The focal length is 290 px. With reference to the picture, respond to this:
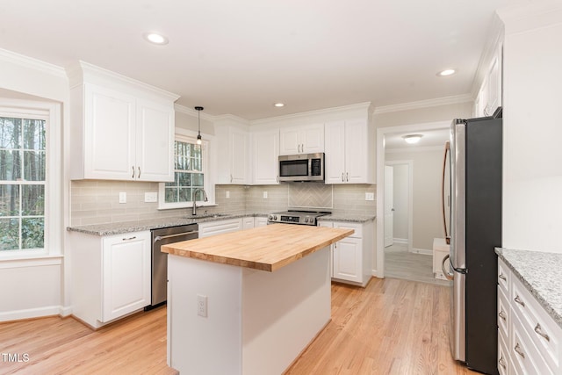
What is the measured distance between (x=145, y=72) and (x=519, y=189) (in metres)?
3.29

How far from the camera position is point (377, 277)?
4.14 m

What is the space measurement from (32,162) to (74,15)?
1.72 meters

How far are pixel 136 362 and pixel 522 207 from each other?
115 inches

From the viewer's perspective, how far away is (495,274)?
1.95 meters

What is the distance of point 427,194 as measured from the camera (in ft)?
19.7

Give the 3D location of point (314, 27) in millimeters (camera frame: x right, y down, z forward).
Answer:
(246, -1161, 2078)

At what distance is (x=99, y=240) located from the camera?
256 cm

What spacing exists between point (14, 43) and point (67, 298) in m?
2.34

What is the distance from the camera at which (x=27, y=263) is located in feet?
9.11

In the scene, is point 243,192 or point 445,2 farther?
point 243,192

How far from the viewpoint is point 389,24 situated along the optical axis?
79.8 inches

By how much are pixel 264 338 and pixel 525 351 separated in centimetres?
136

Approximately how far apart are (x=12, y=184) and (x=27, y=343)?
149cm

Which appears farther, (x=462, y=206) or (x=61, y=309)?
(x=61, y=309)

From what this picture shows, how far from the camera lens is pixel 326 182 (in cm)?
421

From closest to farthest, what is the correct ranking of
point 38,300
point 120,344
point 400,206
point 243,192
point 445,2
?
point 445,2, point 120,344, point 38,300, point 243,192, point 400,206

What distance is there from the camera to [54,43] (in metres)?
2.31

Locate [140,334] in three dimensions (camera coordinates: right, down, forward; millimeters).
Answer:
(-1254, 1305, 2545)

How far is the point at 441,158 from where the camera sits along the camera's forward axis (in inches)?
231

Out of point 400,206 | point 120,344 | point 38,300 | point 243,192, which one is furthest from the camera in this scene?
point 400,206

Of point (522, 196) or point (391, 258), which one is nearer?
point (522, 196)

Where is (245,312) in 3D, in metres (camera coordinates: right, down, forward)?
(-0.20, 0.72, 1.64)
